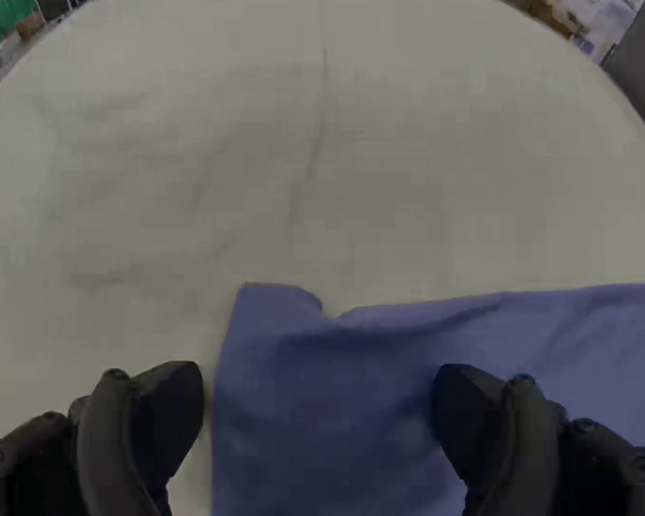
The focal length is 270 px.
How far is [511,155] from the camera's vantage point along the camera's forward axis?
0.417ft

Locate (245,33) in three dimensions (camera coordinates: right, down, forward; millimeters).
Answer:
(-57, -166, 148)

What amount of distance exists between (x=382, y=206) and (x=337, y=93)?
0.239ft

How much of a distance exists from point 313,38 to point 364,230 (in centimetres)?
15.1

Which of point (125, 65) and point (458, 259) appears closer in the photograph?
point (458, 259)

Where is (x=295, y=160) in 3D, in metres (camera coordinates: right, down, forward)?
(-0.012, -0.044, 0.115)

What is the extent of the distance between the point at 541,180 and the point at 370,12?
20.2 cm

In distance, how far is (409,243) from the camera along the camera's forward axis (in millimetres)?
106

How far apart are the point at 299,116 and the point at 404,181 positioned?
0.199 ft

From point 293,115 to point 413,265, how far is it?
0.092 metres

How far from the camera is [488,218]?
11.2 centimetres

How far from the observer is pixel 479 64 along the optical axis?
159mm

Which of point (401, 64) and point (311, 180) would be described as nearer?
point (311, 180)

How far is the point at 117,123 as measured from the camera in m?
0.120

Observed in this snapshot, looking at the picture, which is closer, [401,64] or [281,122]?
[281,122]

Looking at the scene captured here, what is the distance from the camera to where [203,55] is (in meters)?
0.138

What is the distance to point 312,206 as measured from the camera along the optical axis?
11.1 cm

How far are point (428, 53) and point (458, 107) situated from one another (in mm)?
64

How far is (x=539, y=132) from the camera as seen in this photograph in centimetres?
14.0

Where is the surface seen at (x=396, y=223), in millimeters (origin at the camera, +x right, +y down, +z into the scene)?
(31, -14, 108)

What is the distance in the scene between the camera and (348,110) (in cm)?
12.5
